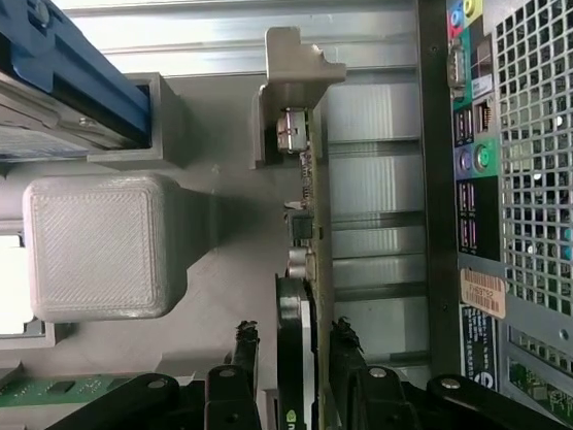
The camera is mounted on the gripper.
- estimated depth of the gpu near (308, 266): 0.15 metres
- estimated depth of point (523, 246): 0.16 metres
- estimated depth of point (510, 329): 0.20 metres
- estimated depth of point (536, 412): 0.09 metres
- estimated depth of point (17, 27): 0.08 metres
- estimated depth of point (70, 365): 0.21 metres
